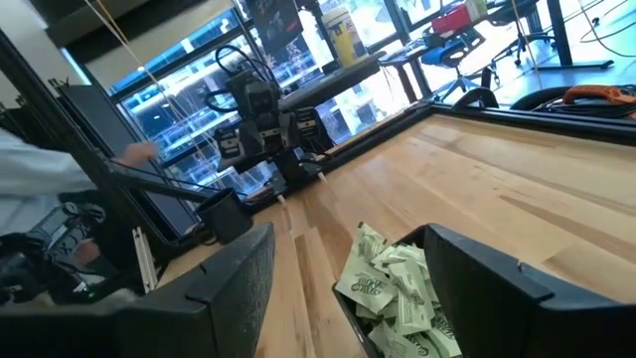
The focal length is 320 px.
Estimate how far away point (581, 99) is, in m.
1.00
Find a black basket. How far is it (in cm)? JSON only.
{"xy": [363, 327], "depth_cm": 26.4}
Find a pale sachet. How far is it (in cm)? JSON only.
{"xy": [365, 284], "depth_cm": 28.9}
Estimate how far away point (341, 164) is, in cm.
77.9
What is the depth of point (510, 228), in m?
0.34
